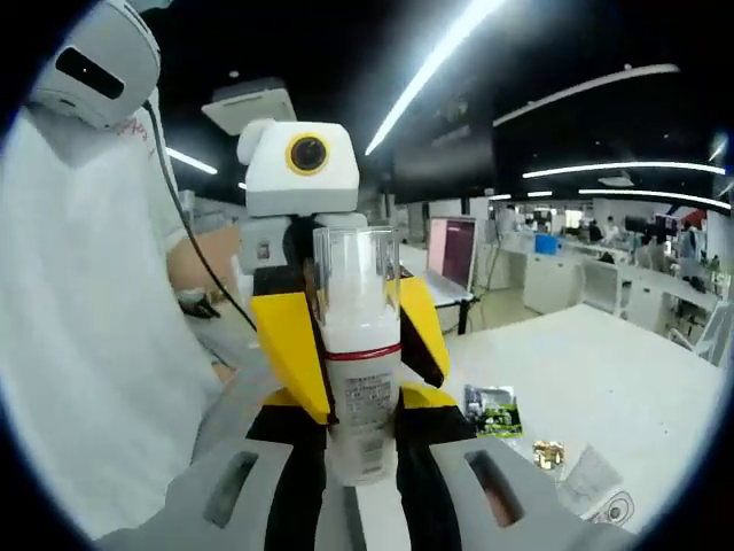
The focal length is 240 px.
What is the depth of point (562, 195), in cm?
366.6
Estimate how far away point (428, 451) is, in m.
0.057
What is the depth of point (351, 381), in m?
0.074
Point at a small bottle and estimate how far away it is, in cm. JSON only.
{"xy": [358, 269], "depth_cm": 7.0}
